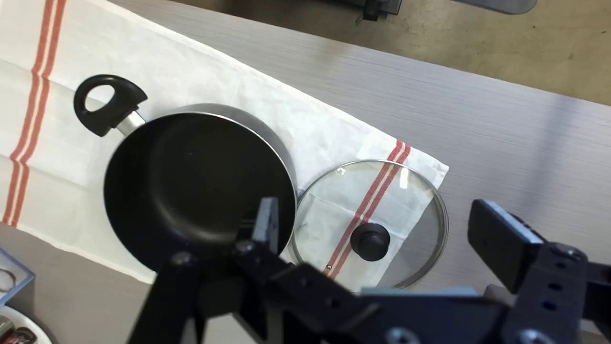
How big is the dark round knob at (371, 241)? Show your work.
True size ≈ 5.7 cm
Edge pixels: (357, 227), (384, 254)
Size in pixels = √((384 − 357)² + (254 − 227)²) = 38 px
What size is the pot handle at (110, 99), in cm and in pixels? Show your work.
True size ≈ 7.1 cm
Edge pixels: (106, 133), (113, 75)
Size in pixels = √((113 − 106)² + (133 − 75)²) = 58 px
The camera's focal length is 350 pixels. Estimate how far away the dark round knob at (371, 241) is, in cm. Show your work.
Distance from the camera = focal length × true size / size in pixels = 350 × 5.7 / 38 = 52.5 cm
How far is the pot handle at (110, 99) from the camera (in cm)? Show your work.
Distance from the camera = focal length × true size / size in pixels = 350 × 7.1 / 58 = 42.8 cm
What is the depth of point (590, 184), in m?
0.523
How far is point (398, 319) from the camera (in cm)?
8.1
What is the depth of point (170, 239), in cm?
55.7
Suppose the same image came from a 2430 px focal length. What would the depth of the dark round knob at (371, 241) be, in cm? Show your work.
Distance from the camera = focal length × true size / size in pixels = 2430 × 5.7 / 38 = 364.5 cm
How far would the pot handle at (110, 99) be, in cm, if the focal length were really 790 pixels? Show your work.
Distance from the camera = focal length × true size / size in pixels = 790 × 7.1 / 58 = 96.7 cm
